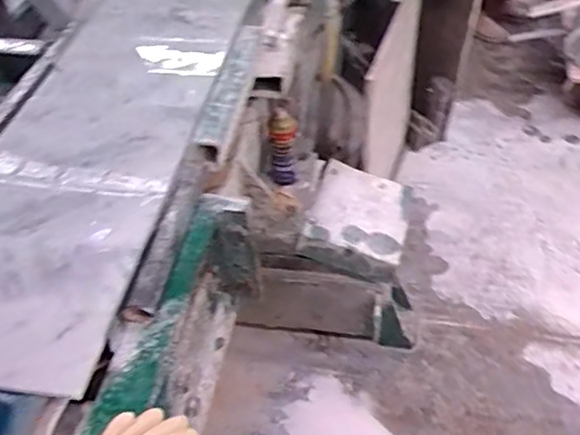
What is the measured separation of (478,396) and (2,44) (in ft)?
4.957

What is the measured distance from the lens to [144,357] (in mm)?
664

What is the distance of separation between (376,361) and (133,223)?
82.5 centimetres

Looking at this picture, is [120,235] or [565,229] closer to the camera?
[120,235]

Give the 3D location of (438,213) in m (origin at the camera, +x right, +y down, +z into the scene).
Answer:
(0.453, -0.011, 1.721)

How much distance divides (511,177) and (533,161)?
0.366ft

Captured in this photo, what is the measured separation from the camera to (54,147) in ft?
2.998

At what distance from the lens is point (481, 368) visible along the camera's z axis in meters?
1.392

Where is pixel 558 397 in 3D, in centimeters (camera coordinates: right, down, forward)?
(62.6, 42.0, 131.2)

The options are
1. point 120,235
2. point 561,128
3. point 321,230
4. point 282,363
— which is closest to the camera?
point 120,235

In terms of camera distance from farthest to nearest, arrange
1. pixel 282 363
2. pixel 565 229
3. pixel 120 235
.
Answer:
pixel 565 229, pixel 282 363, pixel 120 235

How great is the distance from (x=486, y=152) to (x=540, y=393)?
2.849ft

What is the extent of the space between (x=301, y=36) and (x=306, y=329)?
71.2cm

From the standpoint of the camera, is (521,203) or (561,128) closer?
(521,203)

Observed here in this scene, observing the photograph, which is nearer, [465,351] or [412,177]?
[465,351]

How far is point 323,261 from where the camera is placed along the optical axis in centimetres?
124.0

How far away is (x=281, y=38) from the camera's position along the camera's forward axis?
46.54 inches

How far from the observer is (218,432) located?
128.9 centimetres

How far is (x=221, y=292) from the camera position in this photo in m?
0.939

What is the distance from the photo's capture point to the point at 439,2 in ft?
5.365

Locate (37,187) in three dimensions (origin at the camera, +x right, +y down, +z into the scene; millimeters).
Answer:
(-360, -43, 820)

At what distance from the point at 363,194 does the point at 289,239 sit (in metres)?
0.223

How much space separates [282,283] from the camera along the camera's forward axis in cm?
129.9
